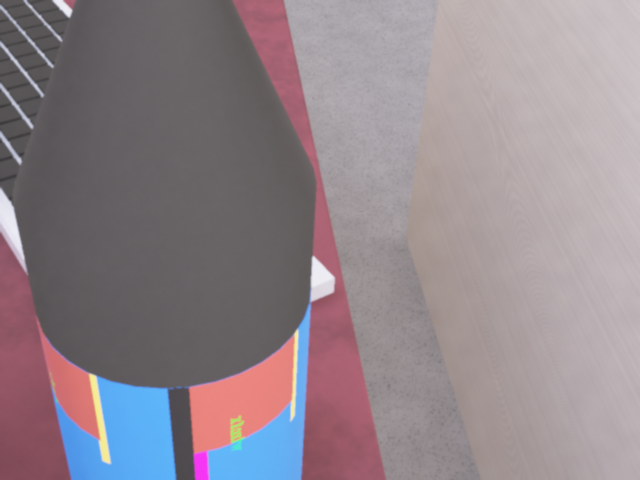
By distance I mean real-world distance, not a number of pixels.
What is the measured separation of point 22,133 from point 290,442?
347 millimetres

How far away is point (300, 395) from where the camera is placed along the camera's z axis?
26.4cm

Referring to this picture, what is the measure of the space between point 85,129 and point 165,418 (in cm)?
7.9

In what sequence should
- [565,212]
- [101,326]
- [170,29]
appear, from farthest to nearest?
[565,212] > [101,326] > [170,29]

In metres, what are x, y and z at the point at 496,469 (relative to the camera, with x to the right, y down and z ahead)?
(0.233, 0.303, 1.186)

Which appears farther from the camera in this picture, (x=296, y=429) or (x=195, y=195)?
(x=296, y=429)

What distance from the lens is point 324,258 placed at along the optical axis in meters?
0.493

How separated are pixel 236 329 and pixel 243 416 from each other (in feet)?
0.110

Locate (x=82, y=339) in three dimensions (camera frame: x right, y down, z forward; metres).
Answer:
(-0.058, 0.024, 0.218)

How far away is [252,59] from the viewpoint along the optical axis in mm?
204

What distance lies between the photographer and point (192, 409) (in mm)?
229

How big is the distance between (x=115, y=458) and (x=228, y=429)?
0.109 ft

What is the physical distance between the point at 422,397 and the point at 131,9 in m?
1.236

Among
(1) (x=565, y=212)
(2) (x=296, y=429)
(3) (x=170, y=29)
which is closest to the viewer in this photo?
(3) (x=170, y=29)

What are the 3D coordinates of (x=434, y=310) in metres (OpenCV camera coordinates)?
(0.188, 0.116, 1.477)

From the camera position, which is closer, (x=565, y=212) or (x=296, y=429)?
(x=296, y=429)

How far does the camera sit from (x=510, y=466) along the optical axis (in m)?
1.129

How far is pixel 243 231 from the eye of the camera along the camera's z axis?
0.204 m

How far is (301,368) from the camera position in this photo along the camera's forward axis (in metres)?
0.256

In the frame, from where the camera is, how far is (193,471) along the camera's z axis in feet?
0.805

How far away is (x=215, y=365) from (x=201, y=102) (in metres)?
0.067

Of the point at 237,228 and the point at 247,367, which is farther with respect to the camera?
the point at 247,367

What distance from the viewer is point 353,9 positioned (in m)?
2.394
